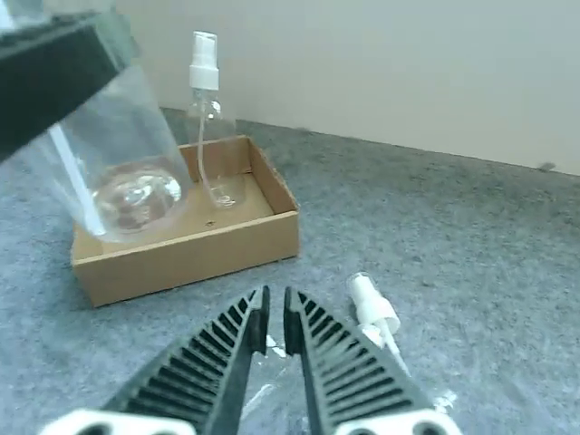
The camera's distance to the spot at pixel <333, 178> is greater than its distance to the spot at pixel <100, 320> by 139 millimetres.
Along the camera's viewing axis, the cardboard box seen at <185, 255> is 281 millimetres out.
Along the camera's viewing axis, the spot at pixel <347, 167> is 432 millimetres out.
From the camera, the spot at pixel <497, 294> is more distant than the spot at pixel <455, 366> by 44 millimetres.
